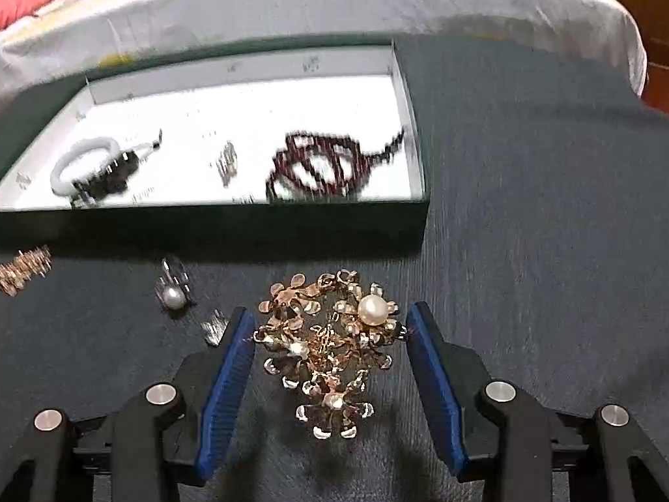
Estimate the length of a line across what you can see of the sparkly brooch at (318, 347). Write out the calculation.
Actual size ≈ 3.7 cm
Opposite edges: (261, 324), (371, 369)
Apparent size = sqrt((371 - 261)^2 + (369 - 324)^2) = 119 px
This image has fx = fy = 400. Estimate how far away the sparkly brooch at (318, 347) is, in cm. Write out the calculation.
Depth = focal length * actual size / apparent size = 400 * 3.7 / 119 = 12.4 cm
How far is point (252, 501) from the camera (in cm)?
12.4
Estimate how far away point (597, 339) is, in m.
0.156
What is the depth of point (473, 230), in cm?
21.4
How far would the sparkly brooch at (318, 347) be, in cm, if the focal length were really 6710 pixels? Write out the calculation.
Depth = focal length * actual size / apparent size = 6710 * 3.7 / 119 = 208.6 cm
